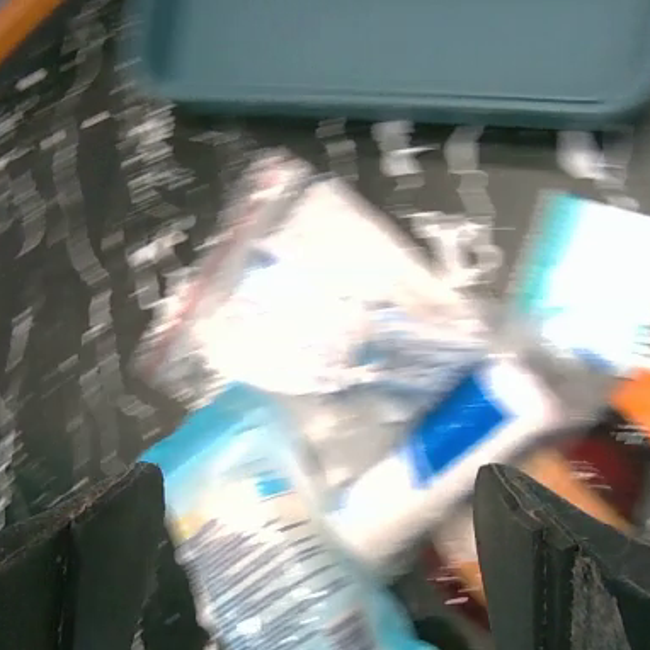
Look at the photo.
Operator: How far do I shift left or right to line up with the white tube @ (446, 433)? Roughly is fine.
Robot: Right by 4 cm
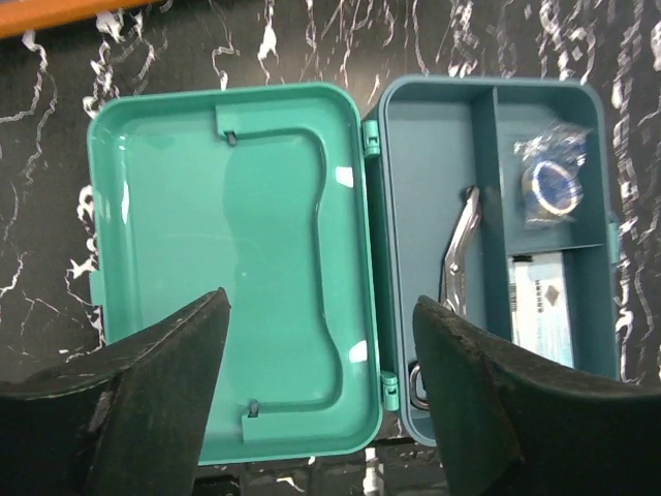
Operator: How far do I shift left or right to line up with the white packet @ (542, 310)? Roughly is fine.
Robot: Right by 15 cm
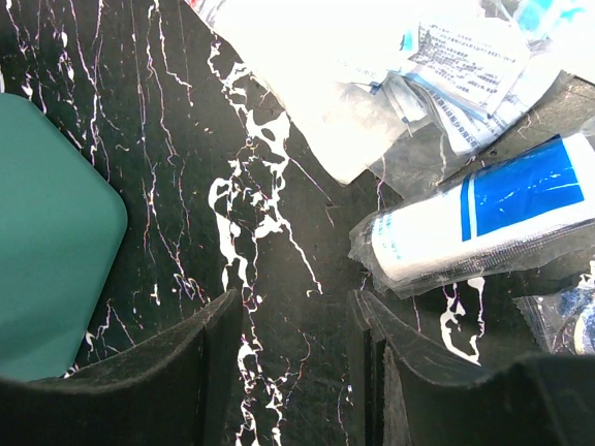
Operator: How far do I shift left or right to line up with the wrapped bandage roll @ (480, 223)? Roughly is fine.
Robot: Right by 7 cm
